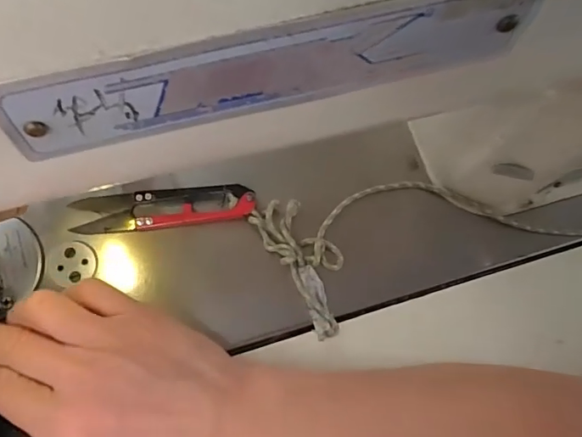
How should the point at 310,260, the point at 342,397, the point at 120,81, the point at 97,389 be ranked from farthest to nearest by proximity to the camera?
1. the point at 310,260
2. the point at 342,397
3. the point at 97,389
4. the point at 120,81

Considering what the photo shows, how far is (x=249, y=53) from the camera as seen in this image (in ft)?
0.302

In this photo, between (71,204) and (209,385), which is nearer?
(209,385)

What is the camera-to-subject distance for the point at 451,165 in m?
0.297

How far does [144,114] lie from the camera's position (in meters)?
0.097

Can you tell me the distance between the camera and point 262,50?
9.2 centimetres

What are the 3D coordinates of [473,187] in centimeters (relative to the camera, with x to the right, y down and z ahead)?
(10.5, -1.8, 29.6)

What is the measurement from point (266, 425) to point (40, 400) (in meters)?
0.101

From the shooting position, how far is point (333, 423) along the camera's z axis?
0.218 m

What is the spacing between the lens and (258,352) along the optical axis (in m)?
0.255

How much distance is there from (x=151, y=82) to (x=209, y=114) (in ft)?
0.050

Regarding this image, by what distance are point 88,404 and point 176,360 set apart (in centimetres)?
4.2

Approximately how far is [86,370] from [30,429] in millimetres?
35

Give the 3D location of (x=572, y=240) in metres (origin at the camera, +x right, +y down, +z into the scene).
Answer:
(0.161, 0.013, 0.297)

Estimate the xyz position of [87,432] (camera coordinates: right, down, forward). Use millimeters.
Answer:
(-86, 90, 198)

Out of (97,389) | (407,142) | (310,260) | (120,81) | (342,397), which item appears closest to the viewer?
(120,81)

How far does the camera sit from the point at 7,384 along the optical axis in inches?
8.41

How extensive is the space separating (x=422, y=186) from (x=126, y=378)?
0.194 metres

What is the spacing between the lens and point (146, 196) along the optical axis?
281mm

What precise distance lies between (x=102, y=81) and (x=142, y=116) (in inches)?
0.45

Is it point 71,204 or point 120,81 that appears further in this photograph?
point 71,204

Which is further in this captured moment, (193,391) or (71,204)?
(71,204)

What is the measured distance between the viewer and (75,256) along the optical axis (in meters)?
0.273
